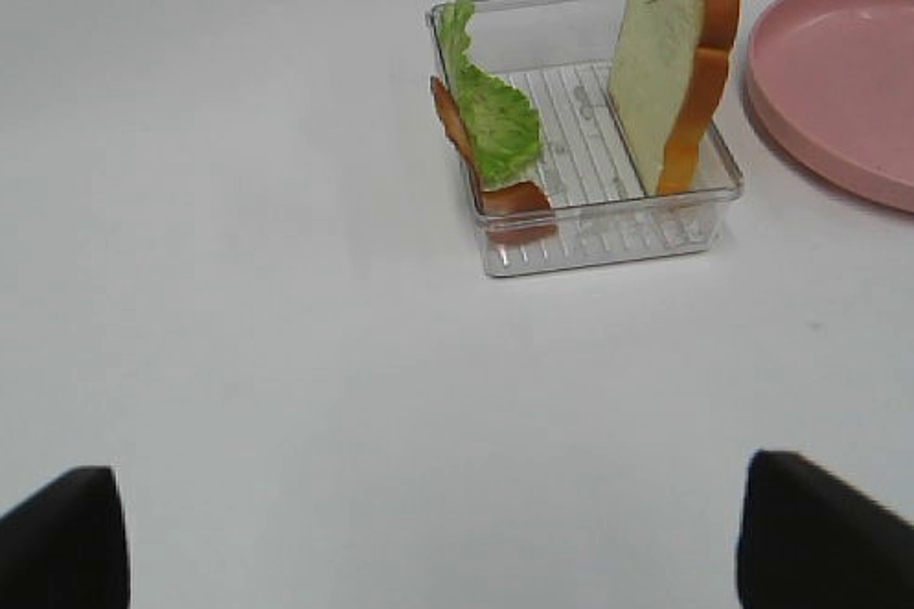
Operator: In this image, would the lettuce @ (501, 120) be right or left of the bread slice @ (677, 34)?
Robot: left
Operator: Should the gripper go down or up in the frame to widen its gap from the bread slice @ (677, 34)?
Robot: down
